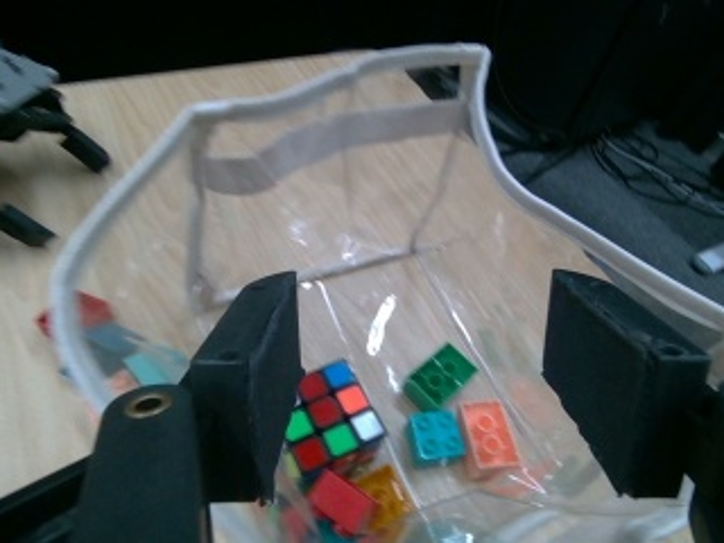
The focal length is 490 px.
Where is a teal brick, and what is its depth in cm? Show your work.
Pixel: (435, 437)
Edge pixels: (408, 437), (462, 437)
Size in pixels = 462 - 408 = 54 px
Real size ~ 3.7 cm
Depth = focal length * real size / size in pixels = 490 * 3.7 / 54 = 33.6 cm
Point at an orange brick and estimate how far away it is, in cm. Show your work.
Pixel: (489, 433)
Edge pixels: (483, 404), (494, 469)
Size in pixels = sqrt((494 - 483)**2 + (469 - 404)**2) = 66 px
Real size ~ 4.4 cm
Depth = focal length * real size / size in pixels = 490 * 4.4 / 66 = 32.7 cm
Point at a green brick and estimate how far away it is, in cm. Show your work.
Pixel: (440, 376)
Edge pixels: (414, 403), (462, 355)
Size in pixels = sqrt((462 - 414)**2 + (403 - 355)**2) = 68 px
Real size ~ 5.3 cm
Depth = focal length * real size / size in pixels = 490 * 5.3 / 68 = 38.2 cm
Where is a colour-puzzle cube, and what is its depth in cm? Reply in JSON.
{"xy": [335, 412], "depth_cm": 29.0}
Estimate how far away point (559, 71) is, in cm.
151.6
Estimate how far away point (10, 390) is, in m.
0.32
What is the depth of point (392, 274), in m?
0.44
